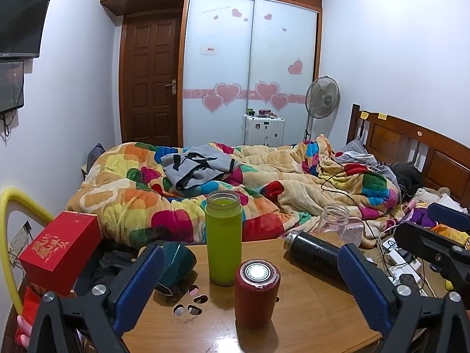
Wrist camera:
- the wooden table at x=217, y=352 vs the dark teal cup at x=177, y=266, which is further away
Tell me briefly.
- The dark teal cup, I'd say.
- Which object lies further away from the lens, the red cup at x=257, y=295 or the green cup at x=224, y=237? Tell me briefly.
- The green cup is farther.
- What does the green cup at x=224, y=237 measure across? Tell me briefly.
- Somewhere near 6.0 cm.
